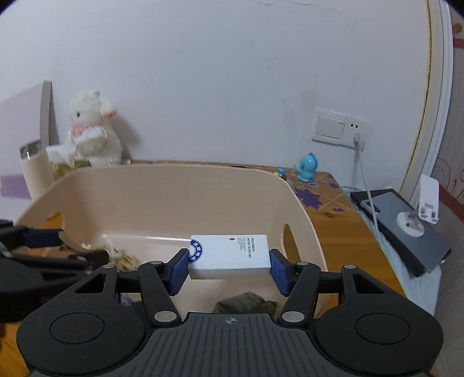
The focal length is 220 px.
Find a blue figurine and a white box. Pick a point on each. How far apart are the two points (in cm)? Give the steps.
Blue figurine: at (308, 162), depth ≈ 48.6 cm
White box: at (232, 255), depth ≈ 12.8 cm
Gap across the image ≈ 22.0 cm
Depth gap = 48.6 - 12.8 = 35.8 cm
Total distance = sqrt(gap across the image^2 + depth gap^2) = sqrt(22.0^2 + 35.8^2) = 42.0 cm
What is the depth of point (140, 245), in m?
0.296
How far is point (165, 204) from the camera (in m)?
0.285
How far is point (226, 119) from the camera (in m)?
0.514
